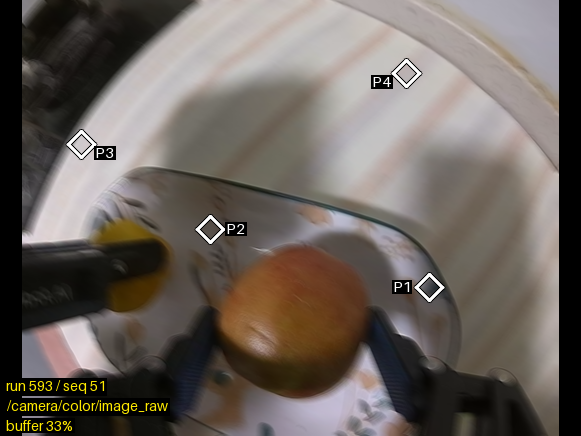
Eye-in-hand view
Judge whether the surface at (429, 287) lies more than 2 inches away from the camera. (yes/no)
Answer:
yes
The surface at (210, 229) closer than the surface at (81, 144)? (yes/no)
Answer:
yes
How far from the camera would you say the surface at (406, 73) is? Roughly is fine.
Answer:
7 inches
